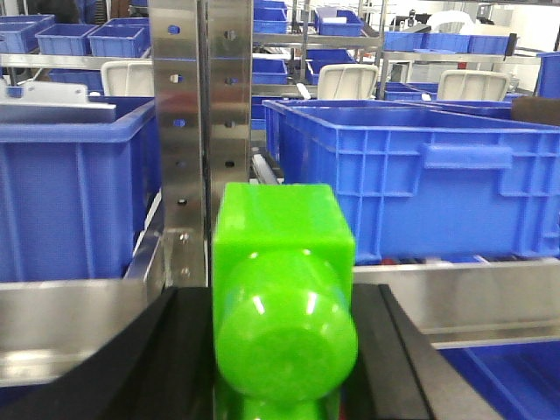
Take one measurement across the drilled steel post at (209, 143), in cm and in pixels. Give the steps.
Actual size ≈ 10.7 cm
Opposite edges: (160, 143), (250, 143)
Size in pixels = 250 − 160 = 90 px
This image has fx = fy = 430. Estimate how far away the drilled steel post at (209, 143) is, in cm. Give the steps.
Depth = focal length × actual size ÷ size in pixels = 430 × 10.7 ÷ 90 = 51.1 cm
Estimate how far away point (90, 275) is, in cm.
44.3
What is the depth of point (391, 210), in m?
0.503
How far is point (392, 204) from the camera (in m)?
0.502
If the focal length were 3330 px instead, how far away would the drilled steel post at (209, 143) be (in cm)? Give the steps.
Depth = focal length × actual size ÷ size in pixels = 3330 × 10.7 ÷ 90 = 395.9 cm
